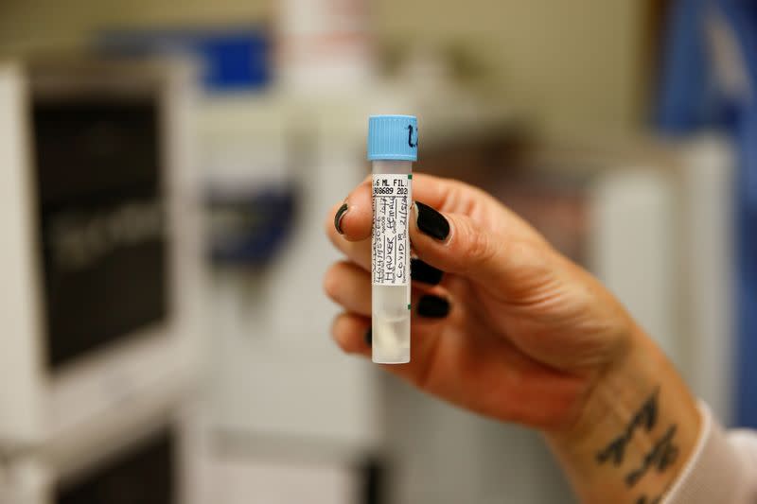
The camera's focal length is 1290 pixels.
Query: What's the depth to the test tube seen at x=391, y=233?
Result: I'd say 16.6 inches.
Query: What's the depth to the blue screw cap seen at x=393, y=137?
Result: I'd say 16.5 inches.
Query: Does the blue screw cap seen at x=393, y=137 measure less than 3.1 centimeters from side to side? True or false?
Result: True.
